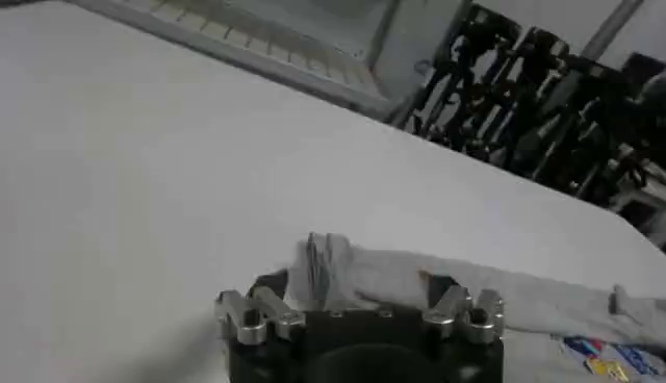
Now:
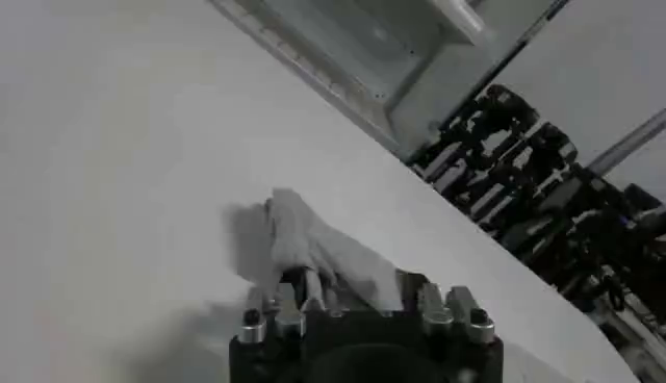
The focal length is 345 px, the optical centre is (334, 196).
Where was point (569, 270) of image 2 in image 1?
[586, 163]
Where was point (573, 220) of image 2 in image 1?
[580, 113]
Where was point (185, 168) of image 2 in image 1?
[244, 240]
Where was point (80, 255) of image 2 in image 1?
[217, 352]
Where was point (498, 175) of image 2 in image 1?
[495, 94]
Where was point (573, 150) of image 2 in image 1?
[564, 46]
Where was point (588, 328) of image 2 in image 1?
[612, 222]
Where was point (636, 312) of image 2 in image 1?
[659, 179]
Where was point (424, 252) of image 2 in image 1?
[448, 219]
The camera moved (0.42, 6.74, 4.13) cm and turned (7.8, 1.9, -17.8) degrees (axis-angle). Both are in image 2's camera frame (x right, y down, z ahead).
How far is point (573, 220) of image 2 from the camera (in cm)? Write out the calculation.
Match in image 1: (580, 113)
Lens distortion: small
Corrected for the turn = (580, 113) rotated by (-7.8, -1.9, 17.8) degrees = (567, 236)
Parallax in y = 236 - 220 = 16 px
Pixels from centre = 236 - 196 = 40 px
Depth = (focal length * move down - pixels from centre * move ahead) / parallax = (345 * 6.74 - 40 * 4.13) / 16 = (2325.3 - 165.2) / 16 = 2160.1 / 16 = 135.0 cm
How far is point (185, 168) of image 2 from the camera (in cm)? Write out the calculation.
Match in image 1: (244, 240)
Lens distortion: small
Corrected for the turn = (244, 240) rotated by (-7.8, -1.9, 17.8) degrees = (213, 256)
Parallax in y = 256 - 168 = 88 px
Pixels from centre = 256 - 196 = 60 px
Depth = (focal length * move down - pixels from centre * move ahead) / parallax = (345 * 6.74 - 60 * 4.13) / 88 = (2325.3 - 247.8) / 88 = 2077.5 / 88 = 23.6 cm
